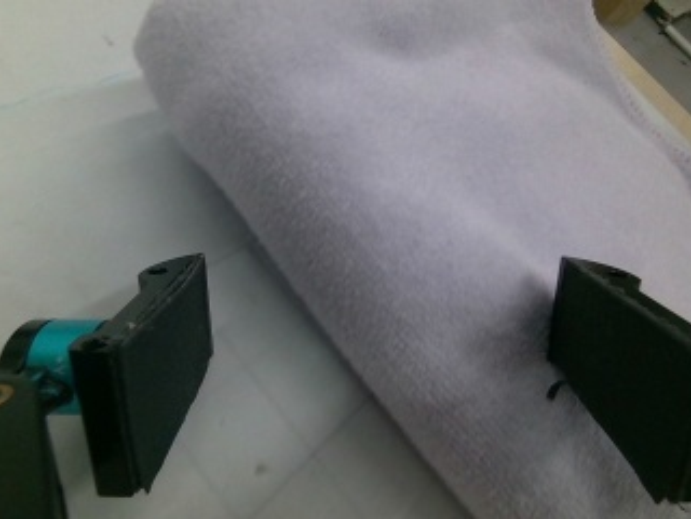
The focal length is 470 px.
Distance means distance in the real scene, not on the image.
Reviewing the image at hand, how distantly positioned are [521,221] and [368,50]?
52 millimetres

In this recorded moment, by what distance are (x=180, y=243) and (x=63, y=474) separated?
0.172 feet

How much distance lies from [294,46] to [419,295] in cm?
5.3

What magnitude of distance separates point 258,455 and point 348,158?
0.205 ft

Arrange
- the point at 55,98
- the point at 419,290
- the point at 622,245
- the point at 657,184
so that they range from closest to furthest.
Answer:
the point at 419,290 < the point at 55,98 < the point at 622,245 < the point at 657,184

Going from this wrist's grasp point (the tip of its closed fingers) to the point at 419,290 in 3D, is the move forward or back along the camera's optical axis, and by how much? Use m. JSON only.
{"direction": "back", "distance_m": 0.031}

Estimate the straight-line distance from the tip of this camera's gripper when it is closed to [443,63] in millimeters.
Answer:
62

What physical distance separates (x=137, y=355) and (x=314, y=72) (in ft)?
0.196

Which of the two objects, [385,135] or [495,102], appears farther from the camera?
[495,102]

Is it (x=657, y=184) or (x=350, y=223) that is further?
(x=657, y=184)

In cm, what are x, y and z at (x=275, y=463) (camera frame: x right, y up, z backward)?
(-1.5, -4.3, -9.7)

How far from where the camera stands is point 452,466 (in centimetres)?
8.6

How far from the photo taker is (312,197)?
8.9cm

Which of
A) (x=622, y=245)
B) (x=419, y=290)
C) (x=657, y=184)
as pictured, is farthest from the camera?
(x=657, y=184)

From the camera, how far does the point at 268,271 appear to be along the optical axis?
11.8 cm

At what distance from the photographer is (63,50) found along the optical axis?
0.401 feet

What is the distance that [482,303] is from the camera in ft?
0.287

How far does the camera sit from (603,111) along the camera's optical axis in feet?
0.586

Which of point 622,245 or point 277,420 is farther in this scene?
point 622,245

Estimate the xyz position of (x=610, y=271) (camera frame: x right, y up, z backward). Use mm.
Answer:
(48, -2, -85)

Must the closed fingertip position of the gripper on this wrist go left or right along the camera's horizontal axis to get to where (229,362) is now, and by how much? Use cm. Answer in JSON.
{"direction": "left", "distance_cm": 3.3}

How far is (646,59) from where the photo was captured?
2.222 metres

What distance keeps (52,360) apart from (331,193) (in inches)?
2.04

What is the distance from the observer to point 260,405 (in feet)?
0.333

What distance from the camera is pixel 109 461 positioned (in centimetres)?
6.0

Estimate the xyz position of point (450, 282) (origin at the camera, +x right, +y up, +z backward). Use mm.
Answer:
(19, -4, -86)

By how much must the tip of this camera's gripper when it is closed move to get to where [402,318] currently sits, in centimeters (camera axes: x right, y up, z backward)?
(0.3, -0.3, 3.1)
